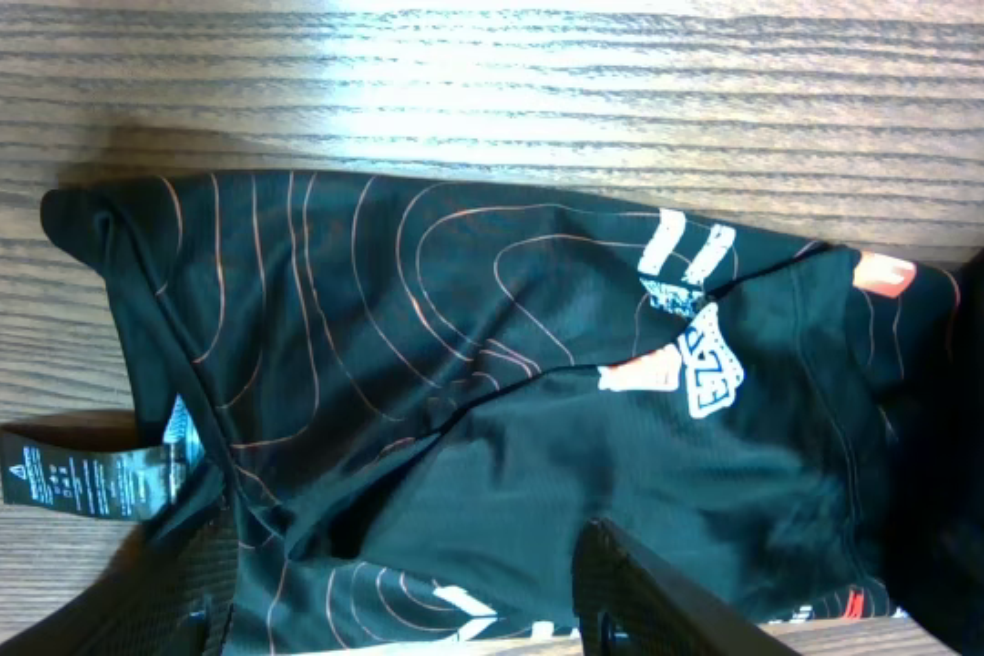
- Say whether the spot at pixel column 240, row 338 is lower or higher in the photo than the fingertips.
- The spot at pixel column 240, row 338 is higher in the photo.
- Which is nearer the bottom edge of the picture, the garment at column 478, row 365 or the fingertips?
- The fingertips are nearer the bottom of the picture than the garment at column 478, row 365.
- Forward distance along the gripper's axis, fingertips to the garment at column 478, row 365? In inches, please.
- 3 inches along the approach axis.
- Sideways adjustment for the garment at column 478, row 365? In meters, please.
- 0.02 meters right, more or less.
